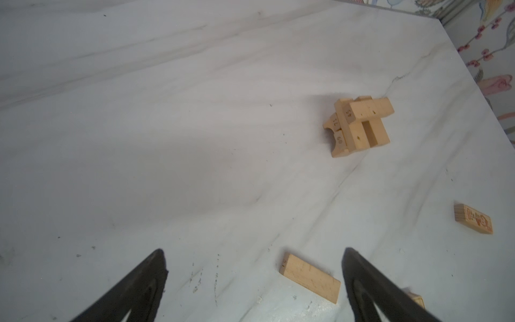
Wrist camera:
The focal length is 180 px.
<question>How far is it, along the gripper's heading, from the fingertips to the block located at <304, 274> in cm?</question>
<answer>about 8 cm</answer>
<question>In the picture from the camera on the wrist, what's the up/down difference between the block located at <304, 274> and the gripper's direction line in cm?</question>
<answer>13 cm down</answer>
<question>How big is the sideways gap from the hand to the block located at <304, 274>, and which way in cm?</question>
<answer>6 cm right</answer>
